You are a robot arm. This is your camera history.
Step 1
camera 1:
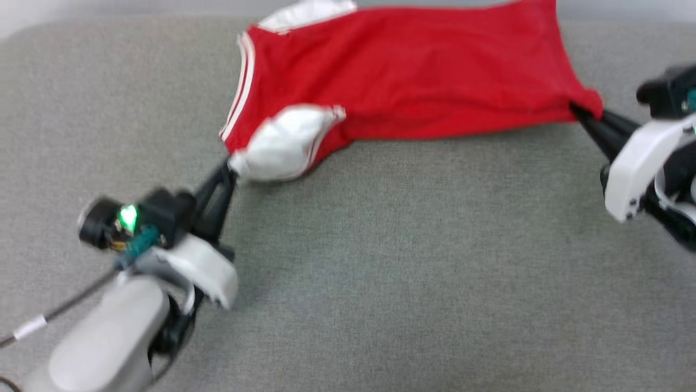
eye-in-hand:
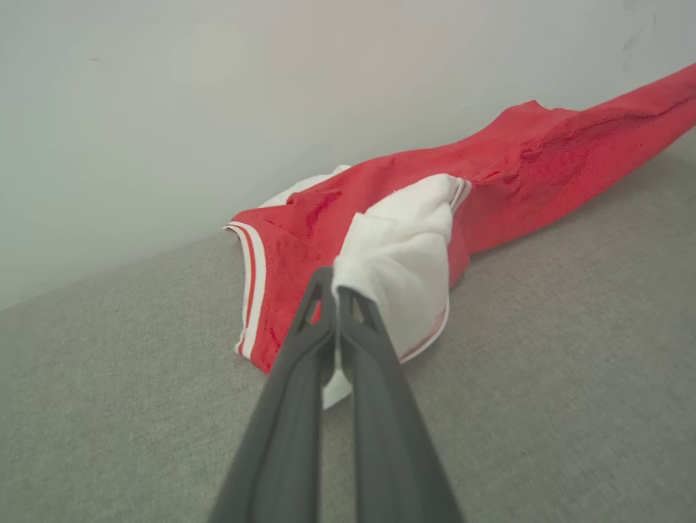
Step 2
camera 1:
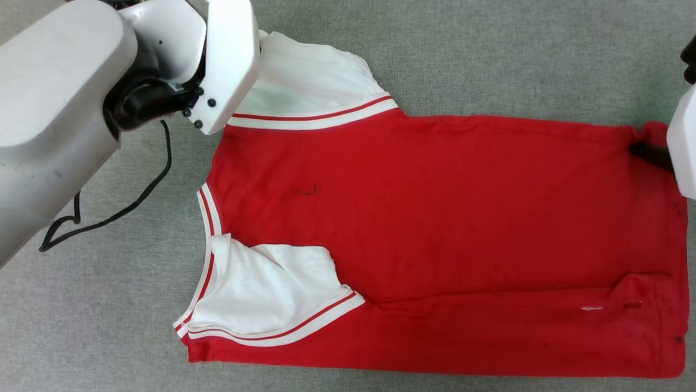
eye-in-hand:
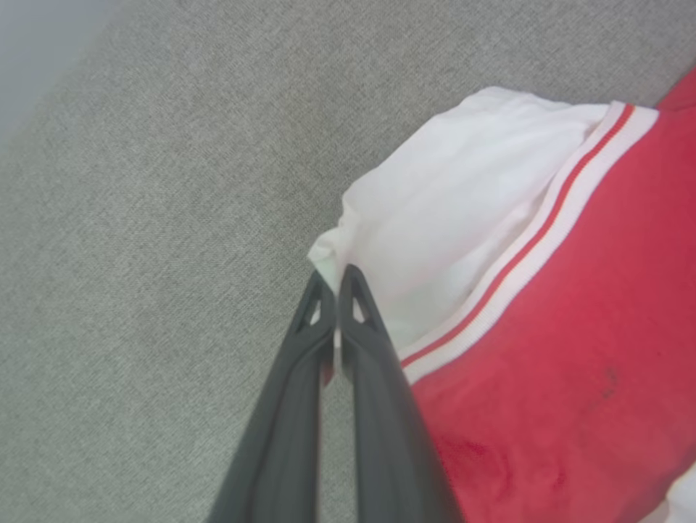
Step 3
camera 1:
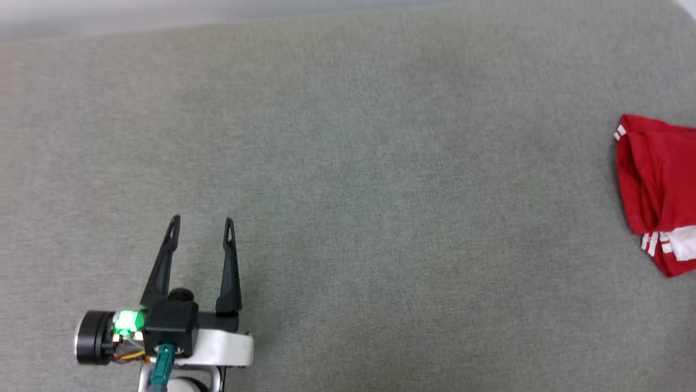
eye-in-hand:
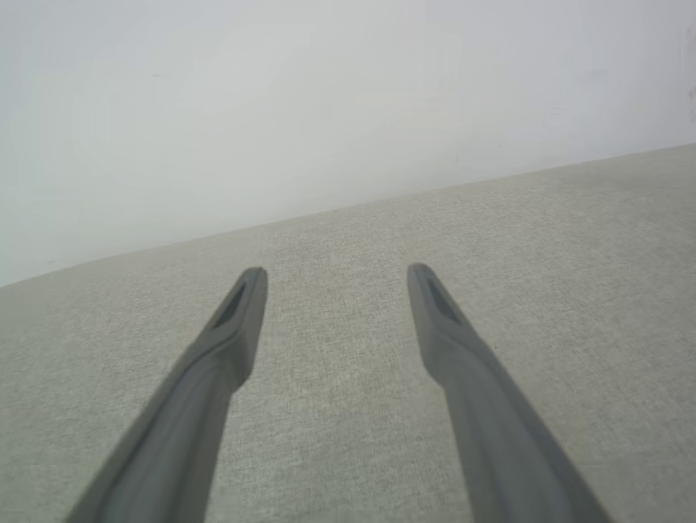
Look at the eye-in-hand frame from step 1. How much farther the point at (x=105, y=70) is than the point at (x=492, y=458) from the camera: 8.6 inches.
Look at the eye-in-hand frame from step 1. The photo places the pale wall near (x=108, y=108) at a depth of 16.1 inches.
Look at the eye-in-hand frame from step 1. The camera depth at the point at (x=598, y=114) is 9.6 inches.
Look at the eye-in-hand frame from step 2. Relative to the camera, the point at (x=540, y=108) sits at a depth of 6.3 inches.
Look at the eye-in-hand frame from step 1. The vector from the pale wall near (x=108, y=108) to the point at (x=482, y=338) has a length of 18.4 inches.
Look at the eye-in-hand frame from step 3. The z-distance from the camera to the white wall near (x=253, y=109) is 19.7 inches.
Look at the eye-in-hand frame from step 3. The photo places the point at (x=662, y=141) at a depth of 24.0 inches.
